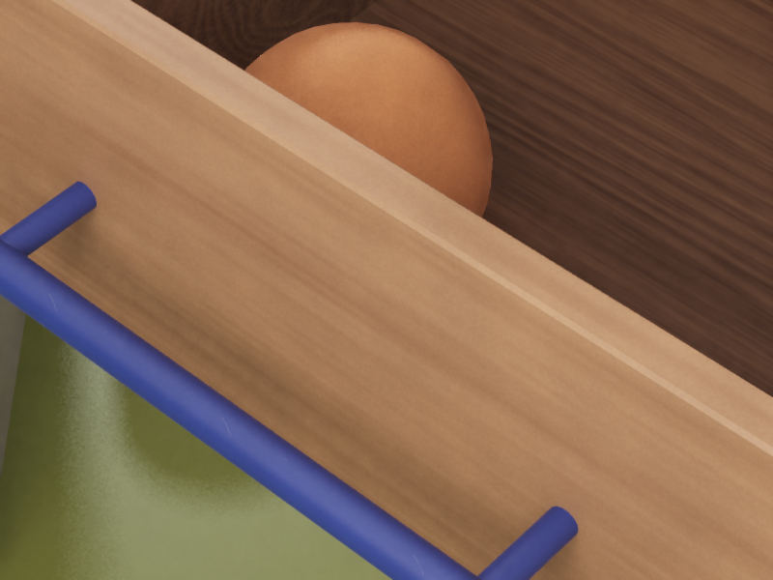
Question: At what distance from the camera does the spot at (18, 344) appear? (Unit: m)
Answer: 0.998 metres

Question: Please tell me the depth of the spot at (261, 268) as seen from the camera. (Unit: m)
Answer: 0.535 metres

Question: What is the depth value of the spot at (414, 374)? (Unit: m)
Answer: 0.515 metres

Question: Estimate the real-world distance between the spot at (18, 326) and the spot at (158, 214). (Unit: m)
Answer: 0.456 metres

